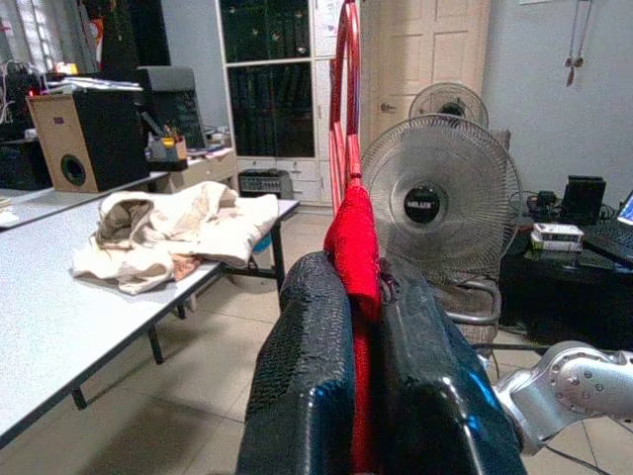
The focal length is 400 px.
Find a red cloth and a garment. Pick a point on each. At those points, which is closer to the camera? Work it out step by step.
Red cloth: at (350, 239), depth ~ 8.7 cm
Garment: at (145, 232), depth ~ 90.9 cm
Depths: 8.7 < 90.9
Closer to the camera: red cloth
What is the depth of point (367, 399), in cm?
6.6
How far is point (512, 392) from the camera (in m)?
0.359
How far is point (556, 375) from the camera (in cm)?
35.0
